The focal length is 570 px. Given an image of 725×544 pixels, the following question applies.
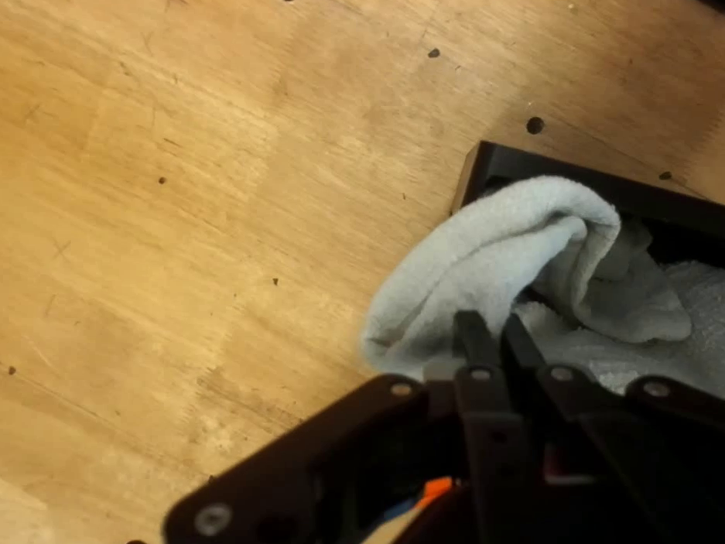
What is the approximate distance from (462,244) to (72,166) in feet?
0.96

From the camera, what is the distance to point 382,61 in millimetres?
324

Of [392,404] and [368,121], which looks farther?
[368,121]

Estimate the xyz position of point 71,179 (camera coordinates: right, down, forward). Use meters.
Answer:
(-0.181, -0.058, 0.363)

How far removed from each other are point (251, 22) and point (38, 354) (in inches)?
10.10

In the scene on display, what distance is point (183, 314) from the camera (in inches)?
14.46

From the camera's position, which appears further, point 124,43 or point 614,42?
point 124,43

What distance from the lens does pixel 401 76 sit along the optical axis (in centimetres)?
32.4

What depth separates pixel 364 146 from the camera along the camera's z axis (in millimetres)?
334

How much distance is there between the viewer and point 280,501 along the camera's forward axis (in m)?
0.09

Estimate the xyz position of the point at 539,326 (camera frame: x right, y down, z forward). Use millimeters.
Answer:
(61, 19, 192)

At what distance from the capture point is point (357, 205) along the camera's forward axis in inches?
13.38

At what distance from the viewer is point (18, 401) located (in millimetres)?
395

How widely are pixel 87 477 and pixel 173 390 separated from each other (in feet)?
0.30

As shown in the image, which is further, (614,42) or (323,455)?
(614,42)

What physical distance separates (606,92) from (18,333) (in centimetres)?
39.7

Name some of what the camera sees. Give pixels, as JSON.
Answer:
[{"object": "towel", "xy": [500, 239]}]

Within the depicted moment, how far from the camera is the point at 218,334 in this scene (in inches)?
14.41
